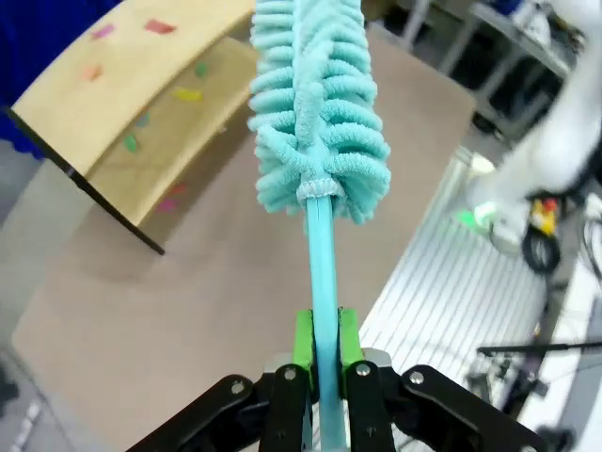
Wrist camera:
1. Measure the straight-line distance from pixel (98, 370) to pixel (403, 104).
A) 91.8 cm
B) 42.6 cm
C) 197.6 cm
A
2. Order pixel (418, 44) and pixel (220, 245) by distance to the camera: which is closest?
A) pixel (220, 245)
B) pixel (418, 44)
A
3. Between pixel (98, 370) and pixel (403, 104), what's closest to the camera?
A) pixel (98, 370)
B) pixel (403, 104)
A
